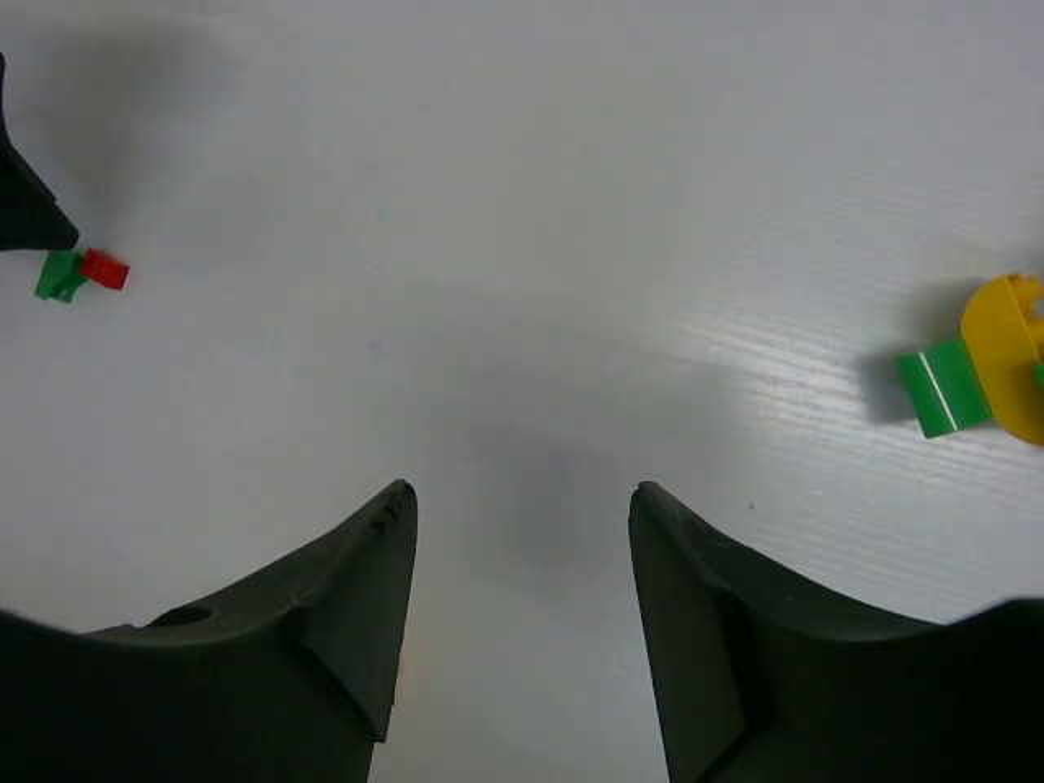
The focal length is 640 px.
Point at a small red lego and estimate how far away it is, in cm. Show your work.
Pixel: (100, 268)
Edges: (84, 259), (125, 280)
Span in the image = sqrt((125 - 84)^2 + (280 - 259)^2) = 46 px
Real span: about 2.6 cm
Depth = focal length * real span / span in the image = 640 * 2.6 / 46 = 36.2 cm
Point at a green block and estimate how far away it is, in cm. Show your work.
Pixel: (940, 379)
Edges: (928, 347), (960, 429)
Span in the image = sqrt((960 - 928)^2 + (429 - 347)^2) = 88 px
Real span: about 3.2 cm
Depth = focal length * real span / span in the image = 640 * 3.2 / 88 = 23.3 cm
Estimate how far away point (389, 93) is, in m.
0.326
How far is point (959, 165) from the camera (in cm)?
26.0
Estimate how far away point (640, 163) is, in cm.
29.4
